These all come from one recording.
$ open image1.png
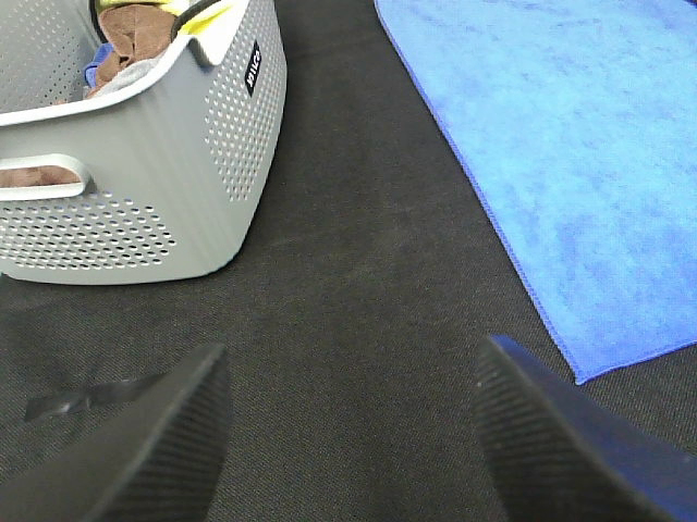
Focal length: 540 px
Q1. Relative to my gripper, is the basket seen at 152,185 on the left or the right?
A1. Left for the basket seen at 152,185.

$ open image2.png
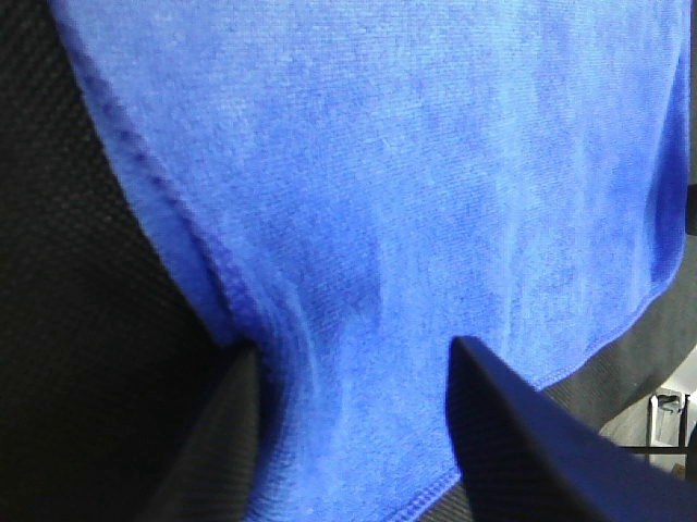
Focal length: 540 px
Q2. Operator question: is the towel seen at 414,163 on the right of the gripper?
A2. Yep

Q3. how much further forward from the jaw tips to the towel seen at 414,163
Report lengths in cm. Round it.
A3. 4 centimetres in the pointing direction.

